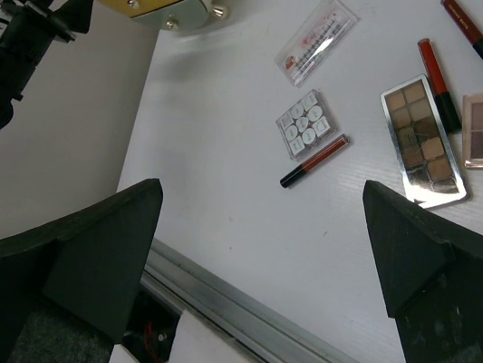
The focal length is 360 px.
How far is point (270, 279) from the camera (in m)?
0.445
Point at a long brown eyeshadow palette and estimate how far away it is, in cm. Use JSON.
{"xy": [430, 171], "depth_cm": 33.7}
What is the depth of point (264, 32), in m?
0.560
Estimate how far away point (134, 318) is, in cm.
60.4
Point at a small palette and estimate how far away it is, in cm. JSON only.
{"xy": [307, 122], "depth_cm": 44.8}
